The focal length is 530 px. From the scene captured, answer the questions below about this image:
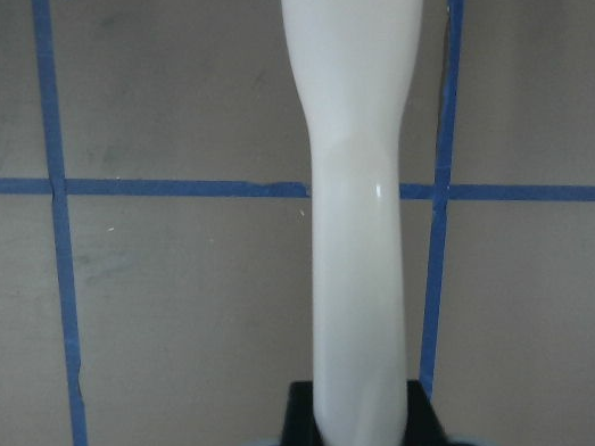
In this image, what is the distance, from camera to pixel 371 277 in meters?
0.128

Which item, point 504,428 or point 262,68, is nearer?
point 262,68

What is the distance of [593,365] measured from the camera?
0.351 metres

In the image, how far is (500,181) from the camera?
322 millimetres

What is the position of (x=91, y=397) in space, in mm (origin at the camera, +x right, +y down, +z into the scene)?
(-140, 119, 365)

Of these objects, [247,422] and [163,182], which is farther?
[247,422]

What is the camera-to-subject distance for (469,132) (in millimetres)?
315

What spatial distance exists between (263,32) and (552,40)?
16.9cm

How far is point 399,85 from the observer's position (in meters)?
0.136

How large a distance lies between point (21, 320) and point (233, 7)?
24.2 centimetres

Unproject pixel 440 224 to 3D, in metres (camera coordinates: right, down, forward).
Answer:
(0.091, 0.001, 0.329)

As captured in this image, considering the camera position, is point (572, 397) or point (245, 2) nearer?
point (245, 2)

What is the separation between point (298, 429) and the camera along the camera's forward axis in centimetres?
12.9

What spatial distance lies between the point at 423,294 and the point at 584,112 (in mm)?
149

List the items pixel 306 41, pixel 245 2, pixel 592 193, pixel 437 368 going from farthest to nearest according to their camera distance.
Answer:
pixel 437 368
pixel 592 193
pixel 245 2
pixel 306 41

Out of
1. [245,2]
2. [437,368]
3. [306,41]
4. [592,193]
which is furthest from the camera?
[437,368]

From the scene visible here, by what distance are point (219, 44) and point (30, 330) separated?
8.77 inches

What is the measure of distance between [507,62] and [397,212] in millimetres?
216

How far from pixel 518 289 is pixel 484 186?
74 mm

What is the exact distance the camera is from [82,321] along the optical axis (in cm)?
35.2

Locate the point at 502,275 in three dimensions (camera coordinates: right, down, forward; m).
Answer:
(0.133, 0.034, 0.337)

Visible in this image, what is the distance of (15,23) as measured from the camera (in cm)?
30.7

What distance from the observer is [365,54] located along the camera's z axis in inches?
5.21
